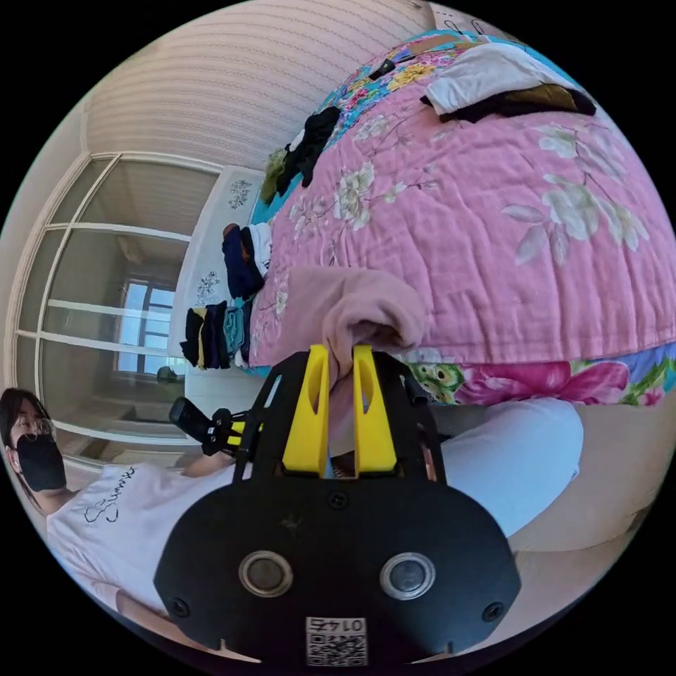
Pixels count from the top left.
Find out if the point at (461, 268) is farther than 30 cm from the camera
no
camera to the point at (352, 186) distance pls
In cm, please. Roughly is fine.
Somewhere near 36 cm.
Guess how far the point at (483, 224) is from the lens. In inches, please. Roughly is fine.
Close to 6 in.
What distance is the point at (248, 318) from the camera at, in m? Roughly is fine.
0.84 m.
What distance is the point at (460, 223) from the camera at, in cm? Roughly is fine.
Approximately 18 cm.
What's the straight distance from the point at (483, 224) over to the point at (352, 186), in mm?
Estimated: 331 mm.
